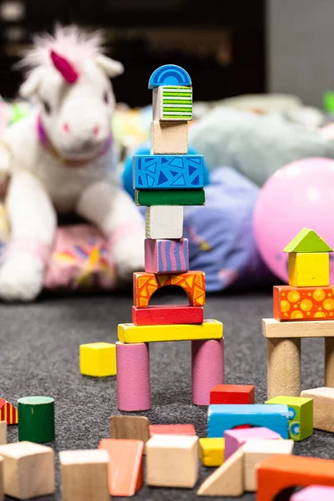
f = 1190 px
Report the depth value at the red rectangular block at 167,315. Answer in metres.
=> 1.014 meters.
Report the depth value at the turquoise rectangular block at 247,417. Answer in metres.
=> 0.901 meters.
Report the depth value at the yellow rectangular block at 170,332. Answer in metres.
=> 1.010 meters.
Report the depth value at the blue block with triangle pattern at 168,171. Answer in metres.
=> 1.006 meters.
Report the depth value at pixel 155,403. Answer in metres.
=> 1.030 meters.
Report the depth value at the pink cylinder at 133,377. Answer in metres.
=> 1.002 meters.
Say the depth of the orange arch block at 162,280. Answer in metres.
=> 1.017 meters.
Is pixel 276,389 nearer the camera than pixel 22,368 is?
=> Yes.
